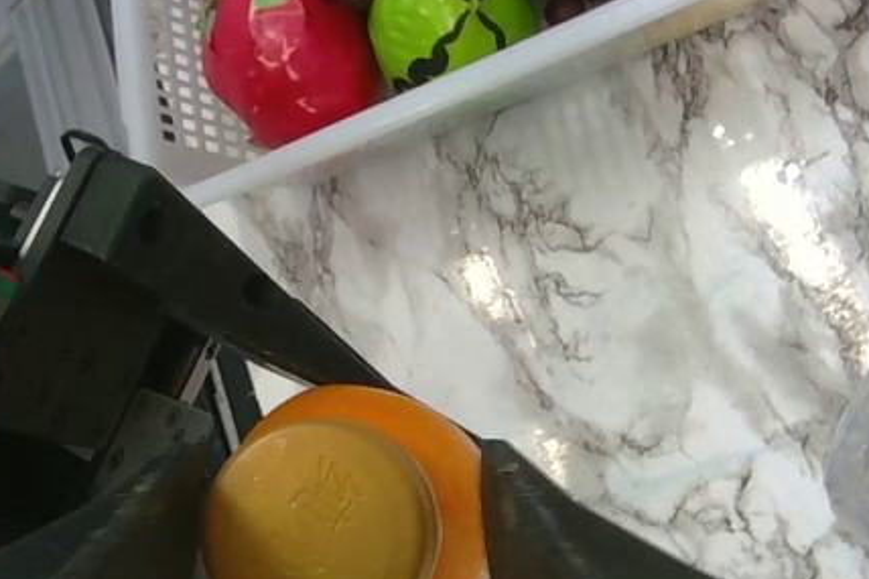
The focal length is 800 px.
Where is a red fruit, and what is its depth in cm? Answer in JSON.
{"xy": [289, 61], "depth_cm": 39.6}
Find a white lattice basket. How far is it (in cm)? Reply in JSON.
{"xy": [185, 133], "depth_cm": 44.8}
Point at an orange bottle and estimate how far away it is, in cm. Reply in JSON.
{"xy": [342, 519], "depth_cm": 12.6}
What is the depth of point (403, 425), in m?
0.16
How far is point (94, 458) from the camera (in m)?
0.19
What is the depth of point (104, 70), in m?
0.60
